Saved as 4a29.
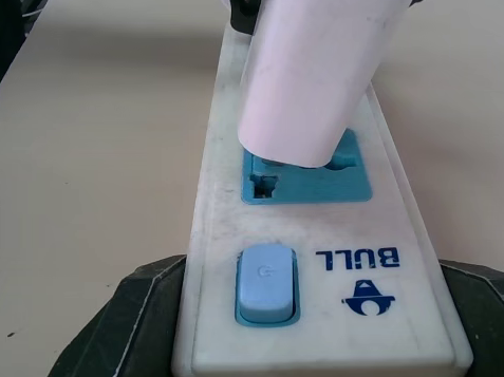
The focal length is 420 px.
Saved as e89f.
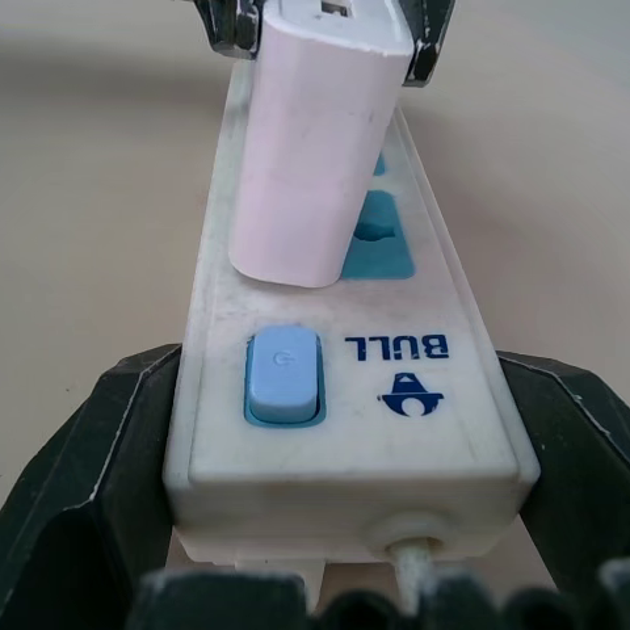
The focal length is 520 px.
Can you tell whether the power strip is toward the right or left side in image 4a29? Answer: right
